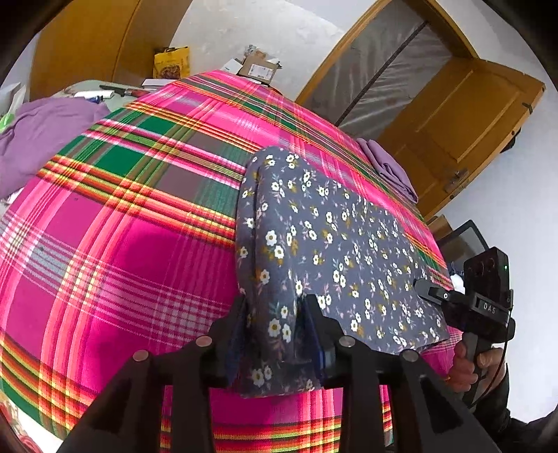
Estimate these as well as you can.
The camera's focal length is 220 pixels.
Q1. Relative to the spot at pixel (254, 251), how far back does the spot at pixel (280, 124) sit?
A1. Looks like 218 millimeters.

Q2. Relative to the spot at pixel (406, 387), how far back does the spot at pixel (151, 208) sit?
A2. Looks like 85 millimeters.

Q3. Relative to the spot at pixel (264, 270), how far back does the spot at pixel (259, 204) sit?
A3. Looks like 29 millimeters.

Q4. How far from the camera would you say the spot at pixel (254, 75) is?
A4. I'd estimate 930 millimeters.

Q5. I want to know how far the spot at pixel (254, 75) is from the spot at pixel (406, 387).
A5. Close to 1351 millimeters.

